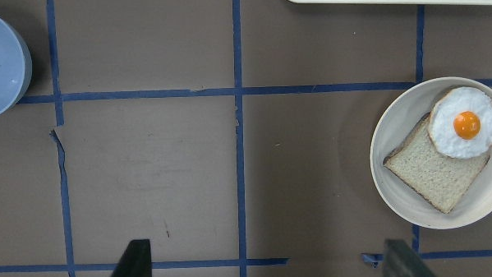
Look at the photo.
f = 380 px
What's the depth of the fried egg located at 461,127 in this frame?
Roughly 47.9 centimetres
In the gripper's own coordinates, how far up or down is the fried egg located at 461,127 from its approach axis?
Up by 0.4 centimetres
